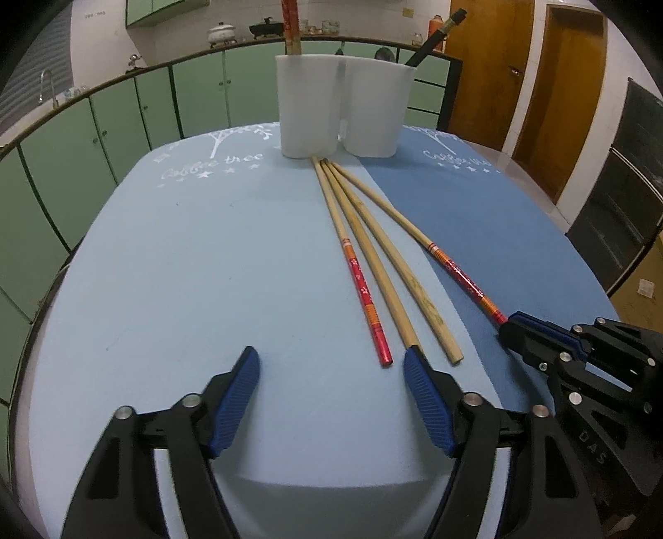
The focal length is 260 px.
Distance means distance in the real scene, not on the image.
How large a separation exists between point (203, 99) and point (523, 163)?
3.053m

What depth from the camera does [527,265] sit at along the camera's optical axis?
17.9 centimetres

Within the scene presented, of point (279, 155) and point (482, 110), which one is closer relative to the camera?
point (279, 155)

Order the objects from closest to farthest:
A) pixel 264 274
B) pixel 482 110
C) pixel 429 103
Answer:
pixel 264 274
pixel 429 103
pixel 482 110

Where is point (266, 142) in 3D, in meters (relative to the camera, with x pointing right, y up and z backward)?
(-0.087, 0.185, -0.294)

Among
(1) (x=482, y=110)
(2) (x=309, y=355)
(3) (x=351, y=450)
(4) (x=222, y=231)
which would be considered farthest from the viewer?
(1) (x=482, y=110)

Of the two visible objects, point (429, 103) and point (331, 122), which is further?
point (429, 103)

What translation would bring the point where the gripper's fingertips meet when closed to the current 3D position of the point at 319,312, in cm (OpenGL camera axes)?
(-0.7, 1.8, -1.0)

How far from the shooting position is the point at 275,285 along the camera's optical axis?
5.92 inches

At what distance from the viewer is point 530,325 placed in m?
0.115

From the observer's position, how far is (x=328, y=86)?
0.651 feet

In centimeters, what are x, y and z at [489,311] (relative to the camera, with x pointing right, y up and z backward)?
(10.3, -1.9, -14.3)

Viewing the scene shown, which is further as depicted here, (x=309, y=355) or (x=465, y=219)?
(x=465, y=219)

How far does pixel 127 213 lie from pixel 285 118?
198 millimetres

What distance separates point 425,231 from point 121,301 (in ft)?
0.780

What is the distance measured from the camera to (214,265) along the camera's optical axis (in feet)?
0.518

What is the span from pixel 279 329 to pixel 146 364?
0.083 metres

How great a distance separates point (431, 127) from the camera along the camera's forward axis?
154.4 centimetres

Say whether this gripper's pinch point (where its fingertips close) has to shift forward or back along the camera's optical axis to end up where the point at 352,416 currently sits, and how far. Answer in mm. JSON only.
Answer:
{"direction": "back", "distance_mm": 25}

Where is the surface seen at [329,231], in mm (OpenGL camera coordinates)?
(-2, 37, -184)

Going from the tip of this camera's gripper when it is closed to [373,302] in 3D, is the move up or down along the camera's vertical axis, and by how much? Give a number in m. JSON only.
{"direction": "up", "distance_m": 0.023}

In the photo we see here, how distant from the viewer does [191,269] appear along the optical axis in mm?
155

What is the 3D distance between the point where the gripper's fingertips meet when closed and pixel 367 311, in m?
0.028

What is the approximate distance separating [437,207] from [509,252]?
80 millimetres

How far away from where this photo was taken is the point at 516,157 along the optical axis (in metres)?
1.914

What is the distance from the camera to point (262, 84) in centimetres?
135.2

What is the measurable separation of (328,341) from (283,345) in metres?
0.023
